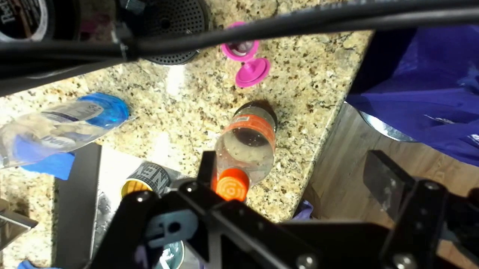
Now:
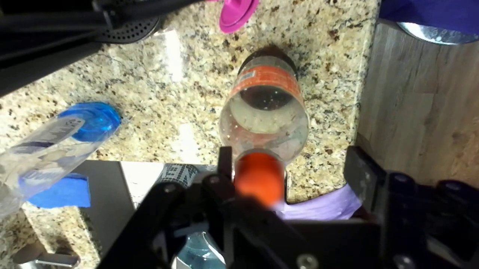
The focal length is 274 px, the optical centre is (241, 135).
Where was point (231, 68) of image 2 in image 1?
[231, 106]
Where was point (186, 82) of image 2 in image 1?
[193, 105]
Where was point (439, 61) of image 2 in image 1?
[392, 148]
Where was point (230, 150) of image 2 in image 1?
moved
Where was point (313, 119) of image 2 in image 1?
[278, 163]
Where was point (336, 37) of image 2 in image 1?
[311, 110]
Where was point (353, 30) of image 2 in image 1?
[323, 109]
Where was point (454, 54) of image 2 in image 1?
[403, 146]
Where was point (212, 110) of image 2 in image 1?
[205, 132]
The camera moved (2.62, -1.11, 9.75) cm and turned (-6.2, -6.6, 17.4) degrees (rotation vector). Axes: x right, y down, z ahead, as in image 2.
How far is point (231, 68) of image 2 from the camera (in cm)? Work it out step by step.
Same point in image 1: (231, 106)
Lens distortion: small
Without the rotation = (231, 106) rotated by (6.2, 6.6, -17.4) degrees = (249, 76)
Shift in x = 249 − 231 = 18 px
Pixels from centre = 249 − 241 = 8 px
Depth = (focal length × move right − pixels from centre × move ahead) / shift = (274 × 2.62 − 8 × 9.75) / 18 = (717.88 − 78) / 18 = 639.88 / 18 = 35.5 cm
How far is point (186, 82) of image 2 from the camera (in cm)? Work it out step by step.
Same point in image 1: (193, 105)
Lens distortion: small
Without the rotation = (193, 105) rotated by (6.2, 6.6, -17.4) degrees = (213, 87)
Shift in x = 213 − 186 = 27 px
Pixels from centre = 213 − 241 = -28 px
Depth = (focal length × move right − pixels from centre × move ahead) / shift = (274 × 2.62 − (-28) × 9.75) / 27 = (717.88 − (-273)) / 27 = 990.88 / 27 = 36.7 cm
